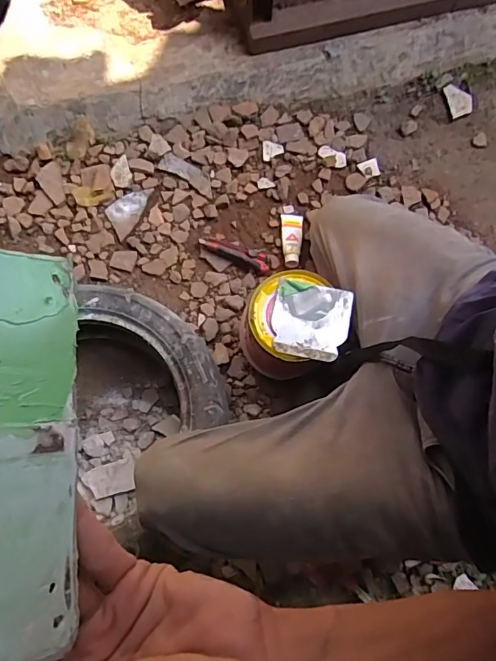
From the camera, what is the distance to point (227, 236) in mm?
960

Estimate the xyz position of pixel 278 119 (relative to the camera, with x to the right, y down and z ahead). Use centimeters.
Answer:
(6.4, -44.4, 103.3)

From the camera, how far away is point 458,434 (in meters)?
0.498

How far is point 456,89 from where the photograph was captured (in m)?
1.075

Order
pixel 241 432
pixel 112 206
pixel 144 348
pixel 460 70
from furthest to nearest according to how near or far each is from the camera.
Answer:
pixel 460 70 > pixel 112 206 > pixel 144 348 > pixel 241 432

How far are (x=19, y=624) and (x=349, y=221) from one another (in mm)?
758

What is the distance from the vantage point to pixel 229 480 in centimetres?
53.4

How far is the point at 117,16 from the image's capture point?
1.055 meters

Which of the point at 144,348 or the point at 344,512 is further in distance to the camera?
the point at 144,348

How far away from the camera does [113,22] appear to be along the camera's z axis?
41.35 inches

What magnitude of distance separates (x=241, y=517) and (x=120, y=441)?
0.369 metres

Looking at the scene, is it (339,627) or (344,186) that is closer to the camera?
(339,627)

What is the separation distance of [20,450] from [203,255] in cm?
78.1

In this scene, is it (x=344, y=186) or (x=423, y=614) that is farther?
(x=344, y=186)

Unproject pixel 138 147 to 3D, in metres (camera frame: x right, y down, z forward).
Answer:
(-0.228, -0.377, 0.998)

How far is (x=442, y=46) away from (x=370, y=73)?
17.1 centimetres

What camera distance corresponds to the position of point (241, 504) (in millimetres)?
518

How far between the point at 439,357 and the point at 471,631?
33.4 centimetres

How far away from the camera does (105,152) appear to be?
3.255 ft

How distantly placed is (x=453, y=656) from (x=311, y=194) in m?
0.879

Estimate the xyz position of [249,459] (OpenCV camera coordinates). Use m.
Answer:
(0.001, 0.155, 0.552)

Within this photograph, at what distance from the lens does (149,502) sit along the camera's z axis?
1.788ft

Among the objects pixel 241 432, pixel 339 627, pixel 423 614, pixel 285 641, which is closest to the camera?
pixel 285 641
